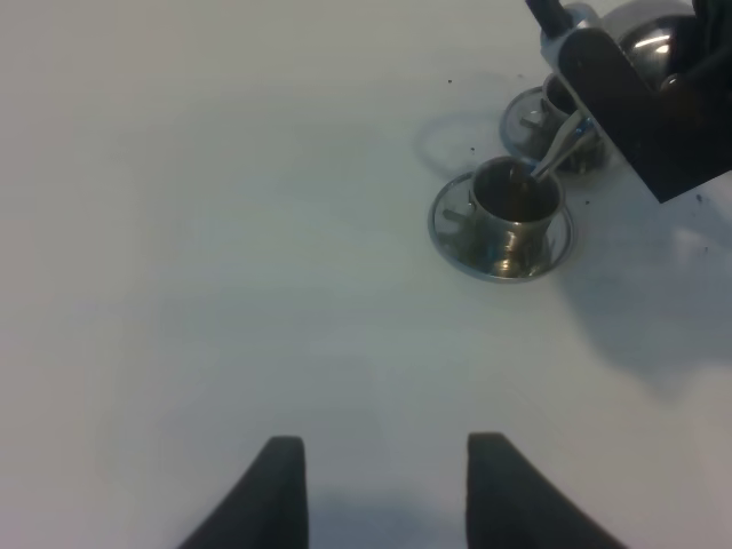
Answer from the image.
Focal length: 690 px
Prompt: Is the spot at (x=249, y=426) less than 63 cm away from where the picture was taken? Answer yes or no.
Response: Yes.

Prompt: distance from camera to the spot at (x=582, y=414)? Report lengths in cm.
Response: ~38.3 cm.

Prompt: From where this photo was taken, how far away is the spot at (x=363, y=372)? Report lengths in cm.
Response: ~39.3 cm.

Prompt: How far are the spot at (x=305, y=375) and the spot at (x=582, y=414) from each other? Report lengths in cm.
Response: ~15.4 cm.

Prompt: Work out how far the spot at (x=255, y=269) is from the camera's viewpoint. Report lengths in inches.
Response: ~16.9 in.

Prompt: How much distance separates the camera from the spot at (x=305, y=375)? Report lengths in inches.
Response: ~15.4 in.

